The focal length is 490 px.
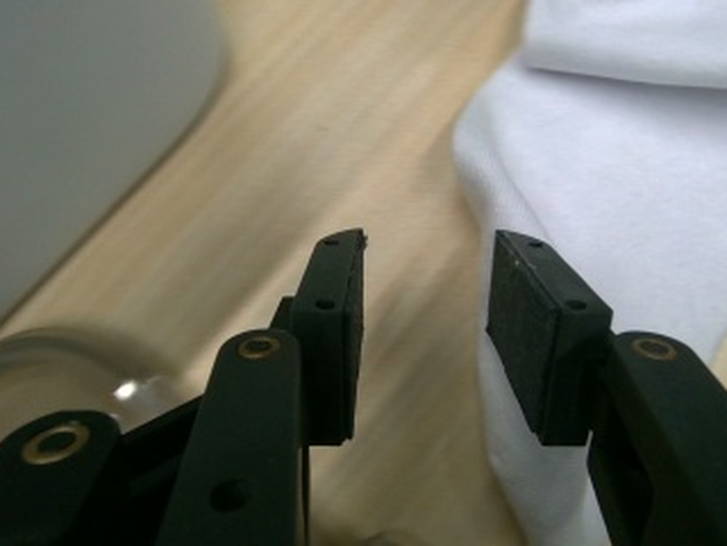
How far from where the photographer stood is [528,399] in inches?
3.18

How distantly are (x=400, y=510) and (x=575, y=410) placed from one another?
0.051m

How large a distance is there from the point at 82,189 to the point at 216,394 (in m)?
0.082

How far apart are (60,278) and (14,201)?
0.030 metres

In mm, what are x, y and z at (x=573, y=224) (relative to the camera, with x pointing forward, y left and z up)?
(118, -52, 12)

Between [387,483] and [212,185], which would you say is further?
[212,185]

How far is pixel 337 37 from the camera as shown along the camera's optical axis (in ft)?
0.450

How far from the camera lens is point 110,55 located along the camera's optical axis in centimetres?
10.0

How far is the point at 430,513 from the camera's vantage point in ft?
0.352

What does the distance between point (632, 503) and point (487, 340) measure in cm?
5.5

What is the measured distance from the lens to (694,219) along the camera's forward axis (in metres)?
0.115

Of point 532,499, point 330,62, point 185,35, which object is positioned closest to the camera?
point 532,499

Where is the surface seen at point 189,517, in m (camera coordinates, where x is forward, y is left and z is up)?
(0.046, 0.016, -0.022)

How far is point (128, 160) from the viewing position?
12.4cm

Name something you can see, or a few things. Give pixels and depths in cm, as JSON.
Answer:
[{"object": "sock", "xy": [684, 228], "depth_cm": 11.5}]

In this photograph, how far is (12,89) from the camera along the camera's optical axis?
8.9cm

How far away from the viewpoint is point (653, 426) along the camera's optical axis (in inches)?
2.20

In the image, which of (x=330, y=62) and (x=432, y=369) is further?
(x=330, y=62)
